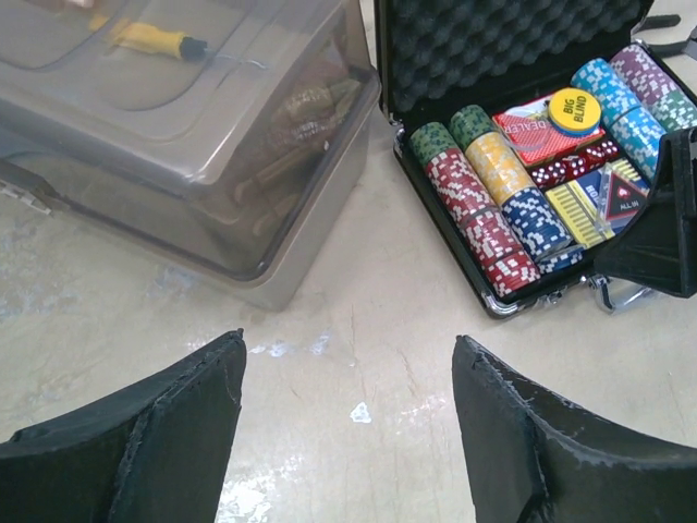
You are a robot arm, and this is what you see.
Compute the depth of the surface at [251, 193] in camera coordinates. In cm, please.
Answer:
roughly 29.3 cm
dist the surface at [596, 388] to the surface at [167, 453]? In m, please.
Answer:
roughly 0.386 m
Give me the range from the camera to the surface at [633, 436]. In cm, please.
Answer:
roughly 7.1 cm
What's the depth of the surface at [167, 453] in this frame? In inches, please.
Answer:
roughly 3.5 in
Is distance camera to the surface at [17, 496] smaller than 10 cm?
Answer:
yes
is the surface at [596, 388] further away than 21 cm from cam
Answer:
yes
